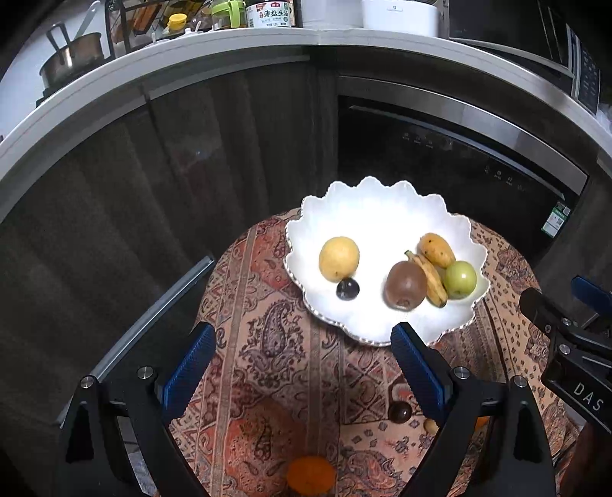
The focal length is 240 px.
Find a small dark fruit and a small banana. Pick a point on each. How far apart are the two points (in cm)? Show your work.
Small dark fruit: at (347, 289), depth ≈ 29.3 cm
Small banana: at (436, 294), depth ≈ 27.1 cm
Gap in the image plane ≈ 11.9 cm
Depth gap = 29.3 − 27.1 = 2.2 cm
Total distance = √(gap in the image plane² + depth gap²) = √(11.9² + 2.2²) = 12.1 cm
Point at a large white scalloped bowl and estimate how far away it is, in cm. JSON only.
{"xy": [385, 220], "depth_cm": 37.2}
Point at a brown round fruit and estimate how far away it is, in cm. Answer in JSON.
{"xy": [406, 280], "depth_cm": 26.3}
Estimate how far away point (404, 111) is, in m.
0.388
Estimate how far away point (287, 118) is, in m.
0.436
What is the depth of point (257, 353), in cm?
27.0
